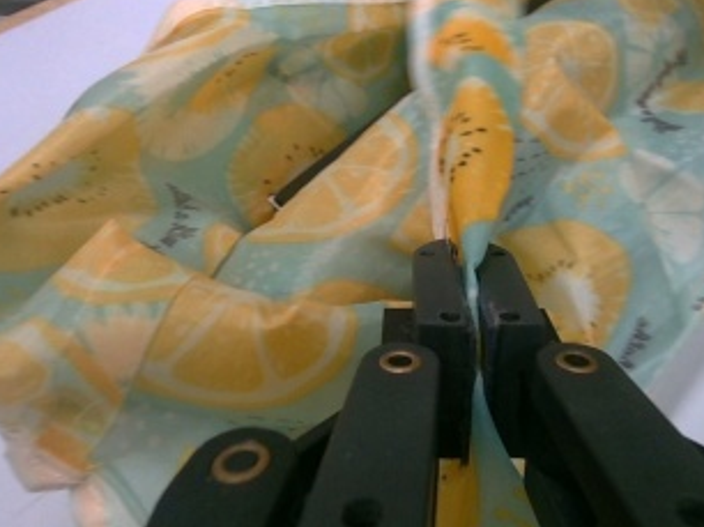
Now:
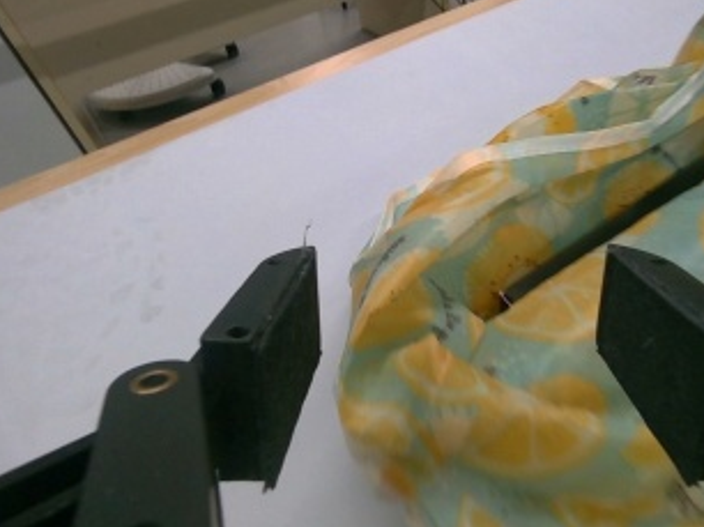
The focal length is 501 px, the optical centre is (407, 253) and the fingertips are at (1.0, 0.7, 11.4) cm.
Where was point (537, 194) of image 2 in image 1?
[312, 66]
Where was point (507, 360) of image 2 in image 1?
[254, 274]
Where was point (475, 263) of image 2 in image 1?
[236, 159]
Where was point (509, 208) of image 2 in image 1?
[274, 83]
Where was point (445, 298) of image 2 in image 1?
[182, 205]
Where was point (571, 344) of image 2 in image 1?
[337, 238]
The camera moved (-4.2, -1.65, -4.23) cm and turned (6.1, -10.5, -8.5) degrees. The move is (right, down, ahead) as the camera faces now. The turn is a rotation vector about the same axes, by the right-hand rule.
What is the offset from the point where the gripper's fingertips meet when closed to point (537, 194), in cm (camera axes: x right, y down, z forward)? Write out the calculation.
Match in image 1: (312, 66)
Lens distortion: small
Corrected for the turn = (312, 66) rotated by (-6.1, 10.5, 8.5) degrees = (430, 122)
Parallax in x = 430 - 537 = -107 px
Pixels from centre = 430 - 407 = 23 px
Depth = (focal length * move right - pixels from centre * move ahead) / parallax = (501 * (-4.2) - 23 * (-4.23)) / (-107) = (-2104.2 - (-97.29)) / (-107) = -2006.91 / (-107) = 18.8 cm
Right of the camera = (x - centre x) * depth / focal length = (537 - 407) * 18.8 / 501 = 4.9 cm
Down from the camera = (y - centre y) * depth / focal length = (194 - 253) * 18.8 / 501 = -2.2 cm
From the fingertips = (right, down, depth) - fingertips = (4.9, -2.2, 18.8) - (1.0, 0.7, 11.4) = (3.9, -2.9, 7.4) cm
Would closing now pinch that exact spot? no
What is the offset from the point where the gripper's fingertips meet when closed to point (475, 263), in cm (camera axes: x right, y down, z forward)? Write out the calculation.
Match in image 1: (236, 159)
Lens distortion: small
Corrected for the turn = (236, 159) rotated by (-6.1, 10.5, 8.5) degrees = (346, 200)
Parallax in x = 346 - 475 = -129 px
Pixels from centre = 346 - 407 = -61 px
Depth = (focal length * move right - pixels from centre * move ahead) / parallax = (501 * (-4.2) - (-61) * (-4.23)) / (-129) = (-2104.2 - 258.03) / (-129) = -2362.23 / (-129) = 18.3 cm
Right of the camera = (x - centre x) * depth / focal length = (475 - 407) * 18.3 / 501 = 2.5 cm
Down from the camera = (y - centre y) * depth / focal length = (263 - 253) * 18.3 / 501 = 0.4 cm
From the fingertips = (right, down, depth) - fingertips = (2.5, 0.4, 18.3) - (1.0, 0.7, 11.4) = (1.5, -0.3, 6.9) cm
Would closing now pinch that exact spot? no
